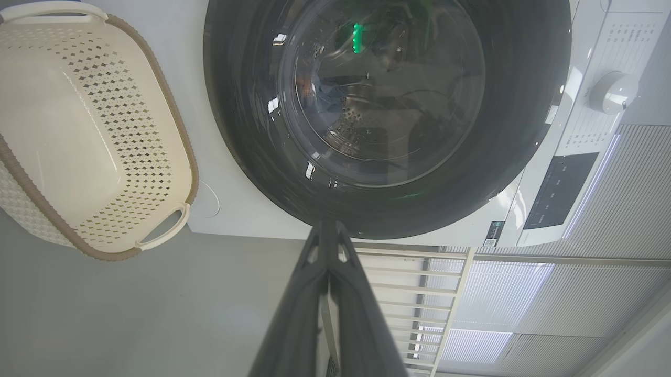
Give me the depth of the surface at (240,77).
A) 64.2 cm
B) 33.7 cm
B
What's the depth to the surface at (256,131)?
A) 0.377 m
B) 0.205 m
A
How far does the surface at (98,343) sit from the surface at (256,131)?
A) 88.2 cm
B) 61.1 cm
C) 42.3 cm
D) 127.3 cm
C
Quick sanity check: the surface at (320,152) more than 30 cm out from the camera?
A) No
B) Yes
B
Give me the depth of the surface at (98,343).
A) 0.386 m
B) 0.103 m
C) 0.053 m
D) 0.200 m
A
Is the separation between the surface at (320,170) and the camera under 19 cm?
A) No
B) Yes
A
